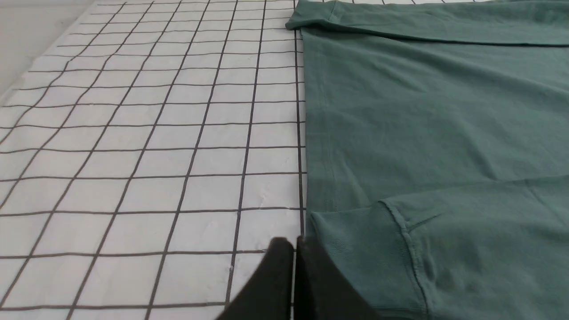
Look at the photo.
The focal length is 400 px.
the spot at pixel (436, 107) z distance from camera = 41 cm
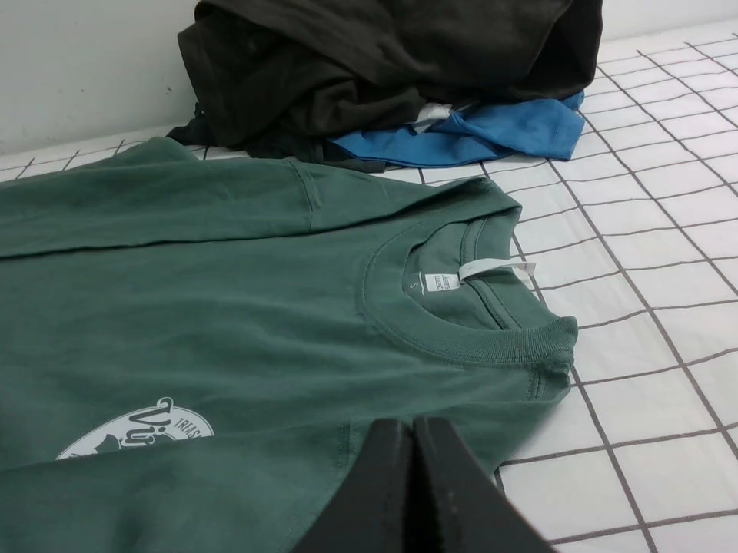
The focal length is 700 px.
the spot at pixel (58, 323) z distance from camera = 44 cm
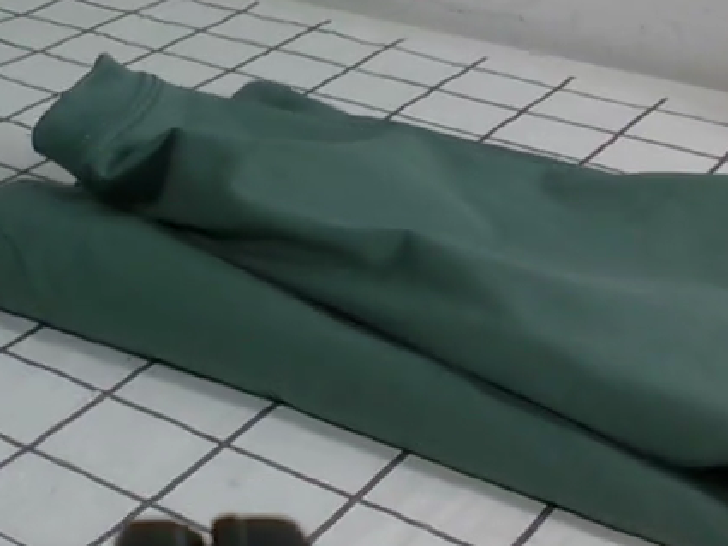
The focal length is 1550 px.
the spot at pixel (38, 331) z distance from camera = 53 cm
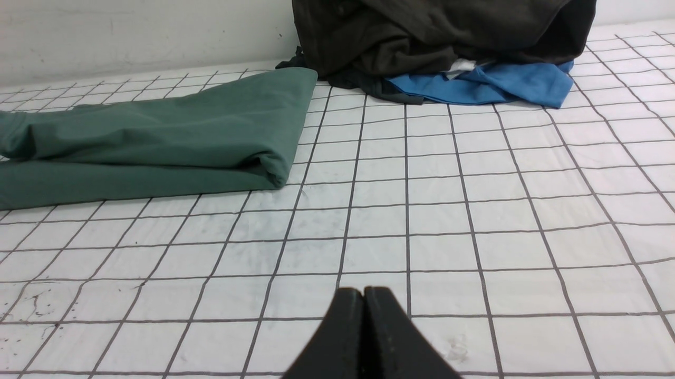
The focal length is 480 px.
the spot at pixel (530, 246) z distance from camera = 34 cm
